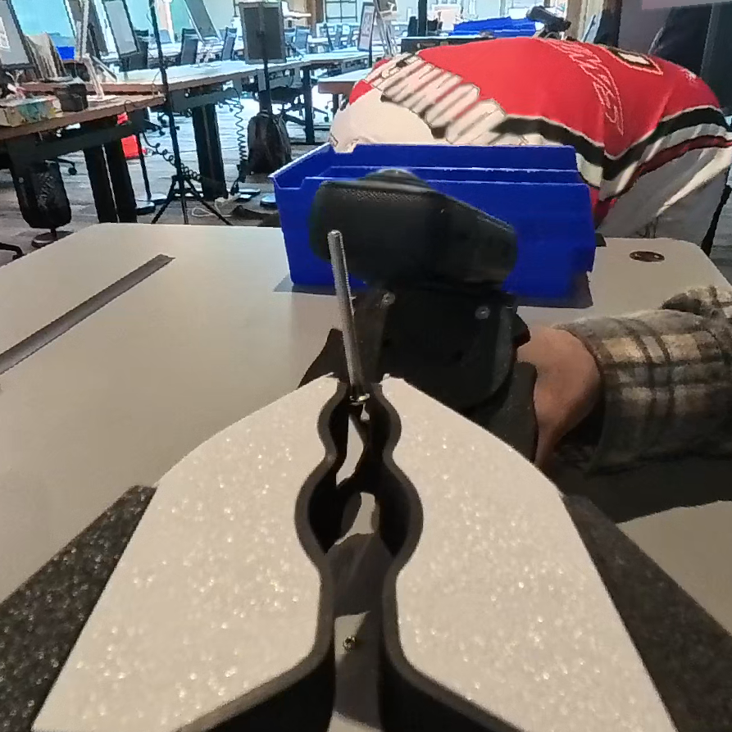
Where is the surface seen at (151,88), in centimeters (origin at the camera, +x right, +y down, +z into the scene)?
(-100.7, -126.1, 324.0)

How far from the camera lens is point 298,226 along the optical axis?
63.0 centimetres

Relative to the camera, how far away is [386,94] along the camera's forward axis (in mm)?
891

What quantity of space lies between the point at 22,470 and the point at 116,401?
0.283 ft

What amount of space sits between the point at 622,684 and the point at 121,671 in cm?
5.3

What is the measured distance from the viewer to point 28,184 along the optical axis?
130.81 inches

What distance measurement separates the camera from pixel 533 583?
78 millimetres

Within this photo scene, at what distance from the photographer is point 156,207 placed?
13.395ft

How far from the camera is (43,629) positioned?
70 millimetres

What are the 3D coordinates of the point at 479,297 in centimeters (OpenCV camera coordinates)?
(4.4, -2.5, 26.7)

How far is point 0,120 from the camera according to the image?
220.5 cm

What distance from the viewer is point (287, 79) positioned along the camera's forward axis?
521.9 centimetres

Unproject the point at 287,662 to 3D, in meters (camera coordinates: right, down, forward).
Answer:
(-0.009, 0.032, 0.067)

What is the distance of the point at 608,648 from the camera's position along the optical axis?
0.230ft
